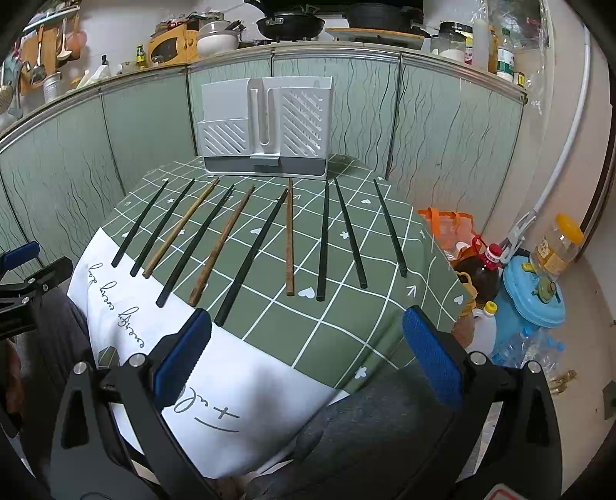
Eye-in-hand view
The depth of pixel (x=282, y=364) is 17.2 cm.
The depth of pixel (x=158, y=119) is 75.7 cm.
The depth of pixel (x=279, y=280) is 23.8 cm.
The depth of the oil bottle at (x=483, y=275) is 48.1 cm.
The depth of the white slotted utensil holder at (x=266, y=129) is 36.6 cm.
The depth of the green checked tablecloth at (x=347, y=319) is 20.3 cm.
